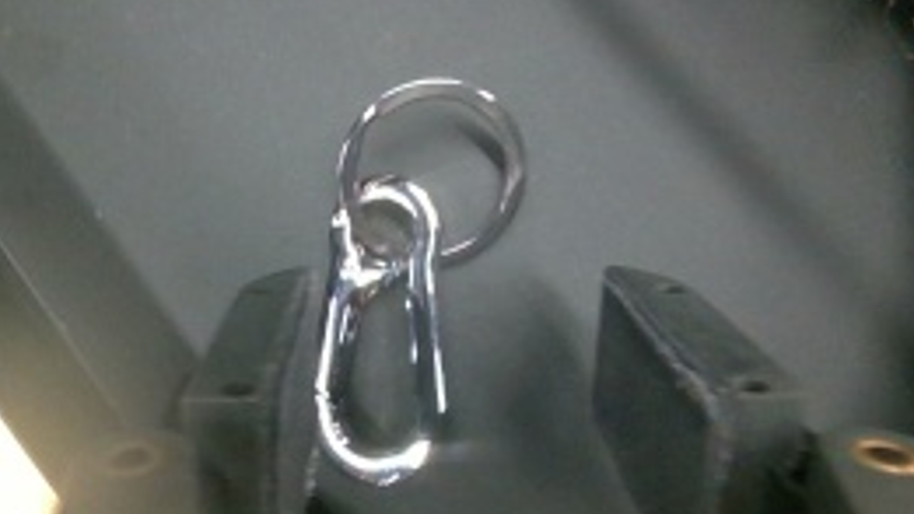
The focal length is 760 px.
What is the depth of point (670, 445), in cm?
7.8
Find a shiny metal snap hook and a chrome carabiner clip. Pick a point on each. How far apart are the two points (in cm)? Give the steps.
Shiny metal snap hook: pixel (502, 148), depth ≈ 13.0 cm
Chrome carabiner clip: pixel (369, 274), depth ≈ 12.9 cm
Offset in the image plane ≈ 3.1 cm
Depth offset = 13.0 - 12.9 = 0.1 cm
Distance = sqrt(offset in the image plane^2 + depth offset^2) = sqrt(3.1^2 + 0.1^2) = 3.1 cm
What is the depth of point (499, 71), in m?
0.131
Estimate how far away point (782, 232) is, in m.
0.128
